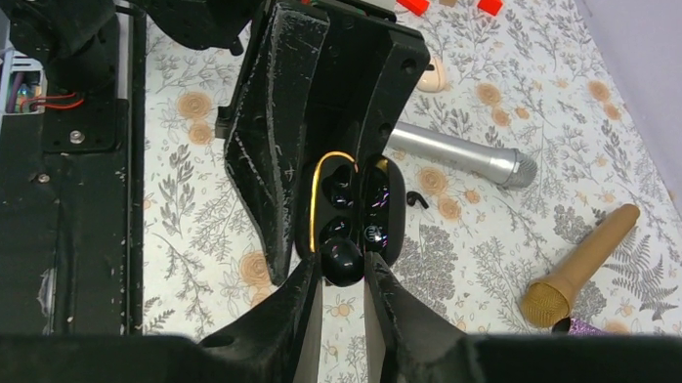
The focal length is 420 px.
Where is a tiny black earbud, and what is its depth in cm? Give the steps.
Location: (342, 259)
Endpoints: (340, 237), (344, 286)
Size in pixels = √((344 - 340)² + (286 - 237)²) = 49 px
Real size ≈ 1.7 cm
Distance from the camera = focal length × real size / size in pixels = 420 × 1.7 / 49 = 14.6 cm
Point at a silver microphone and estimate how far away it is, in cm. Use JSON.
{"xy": [500, 164], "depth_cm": 51.6}
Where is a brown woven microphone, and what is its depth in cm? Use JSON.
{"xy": [546, 304], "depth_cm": 45.5}
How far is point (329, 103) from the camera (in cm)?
21.3
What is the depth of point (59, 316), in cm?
38.6
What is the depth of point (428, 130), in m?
0.525
